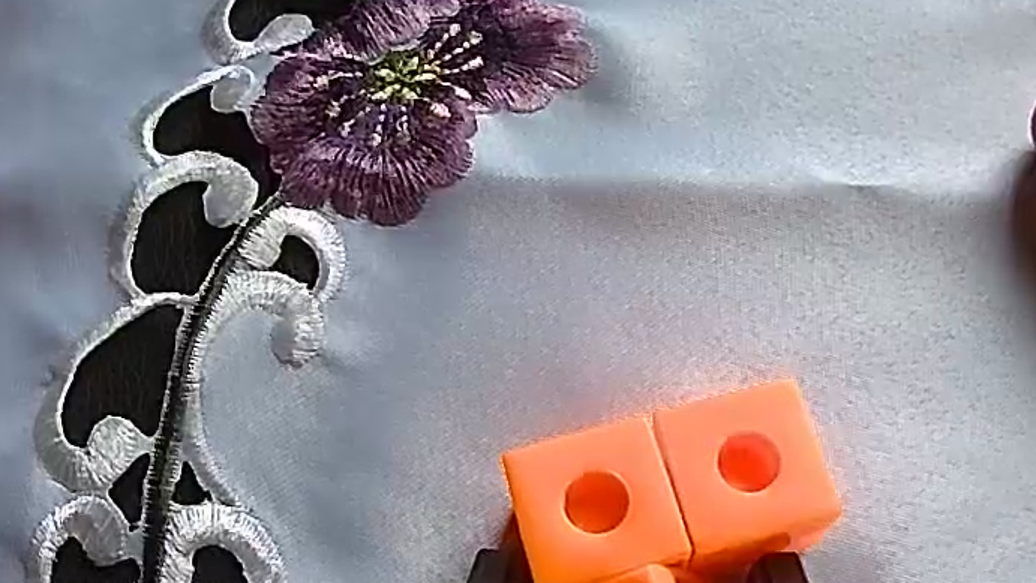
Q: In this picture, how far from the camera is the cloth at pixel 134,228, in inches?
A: Approx. 5.6 inches
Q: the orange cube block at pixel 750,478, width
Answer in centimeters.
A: Approx. 2.0 centimeters
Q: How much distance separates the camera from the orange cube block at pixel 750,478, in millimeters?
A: Approx. 117 millimeters
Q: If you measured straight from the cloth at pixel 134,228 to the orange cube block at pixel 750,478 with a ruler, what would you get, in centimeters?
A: Approx. 11.2 centimeters
